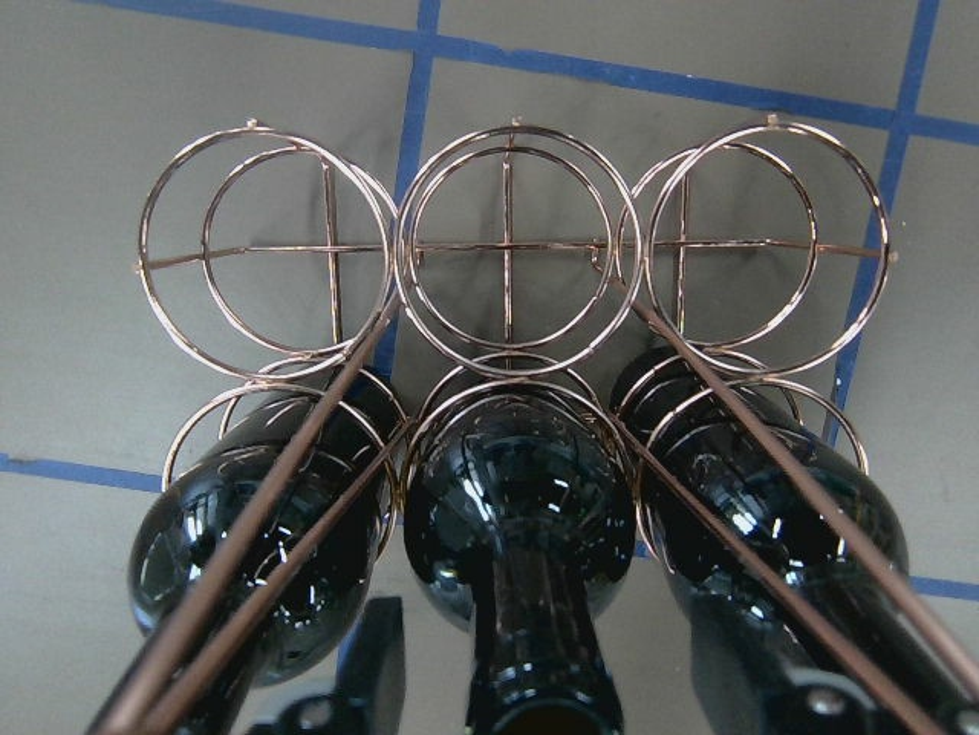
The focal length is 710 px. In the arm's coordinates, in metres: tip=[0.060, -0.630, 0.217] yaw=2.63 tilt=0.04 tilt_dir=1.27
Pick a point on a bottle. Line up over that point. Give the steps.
Bottle: pixel (517, 513)
Going straight down, the gripper lands at: (546, 628)
Offset right in the image ≈ -0.004 m
Offset up in the image ≈ 0.018 m
Image right, in the arm's axes = (cos(yaw), sin(yaw)) = (cos(2.63), sin(2.63)) = (-0.872, 0.490)
Image up, in the arm's axes = (-sin(yaw), cos(yaw)) = (-0.490, -0.872)
Move = offset right × image right + offset up × image up = -0.004 × (-0.872, 0.490) + 0.018 × (-0.490, -0.872) = (-0.005, -0.018) m
Goal = tip + move = (0.060, -0.630) + (-0.005, -0.018) = (0.055, -0.648) m
Length of the move = √((-0.005)² + (-0.018)²) = 0.019 m
Lined up already (within 0.02 m)? 0.019 < 0.02, so yes
